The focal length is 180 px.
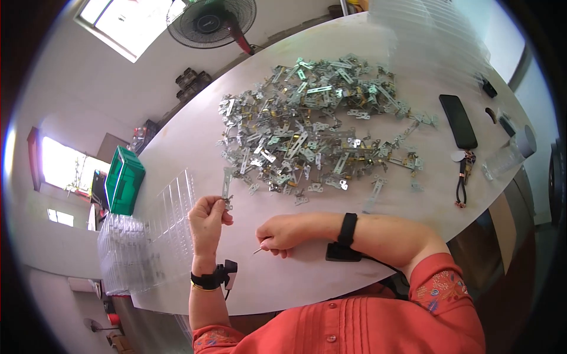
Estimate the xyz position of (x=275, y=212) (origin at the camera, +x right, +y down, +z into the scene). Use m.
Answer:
(-0.027, 0.068, 0.434)

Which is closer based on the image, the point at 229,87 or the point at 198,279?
the point at 198,279

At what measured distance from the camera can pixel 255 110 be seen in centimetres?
49.3

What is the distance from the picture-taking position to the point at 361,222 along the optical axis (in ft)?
0.944

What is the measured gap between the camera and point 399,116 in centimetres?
36.7

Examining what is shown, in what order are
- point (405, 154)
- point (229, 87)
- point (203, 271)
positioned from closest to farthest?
1. point (203, 271)
2. point (405, 154)
3. point (229, 87)

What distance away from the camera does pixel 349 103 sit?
409mm

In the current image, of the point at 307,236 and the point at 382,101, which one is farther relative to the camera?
the point at 382,101

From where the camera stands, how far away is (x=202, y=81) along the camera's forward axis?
2070 millimetres

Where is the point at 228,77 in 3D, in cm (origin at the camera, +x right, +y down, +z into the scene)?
(-24.9, -45.4, 65.7)

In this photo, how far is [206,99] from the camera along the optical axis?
68.7cm

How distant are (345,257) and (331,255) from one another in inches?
1.11

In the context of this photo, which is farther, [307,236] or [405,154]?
[405,154]

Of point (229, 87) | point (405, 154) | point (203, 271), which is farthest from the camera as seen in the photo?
point (229, 87)

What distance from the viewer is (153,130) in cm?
239.7

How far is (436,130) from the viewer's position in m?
0.325

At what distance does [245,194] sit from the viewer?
477 mm

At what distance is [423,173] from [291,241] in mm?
310

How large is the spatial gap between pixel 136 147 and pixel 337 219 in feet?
10.259

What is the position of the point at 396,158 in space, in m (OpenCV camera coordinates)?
(0.245, -0.056, 0.353)

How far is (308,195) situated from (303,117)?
199 millimetres

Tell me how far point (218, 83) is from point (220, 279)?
75.4 cm

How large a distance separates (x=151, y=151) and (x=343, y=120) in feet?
3.028
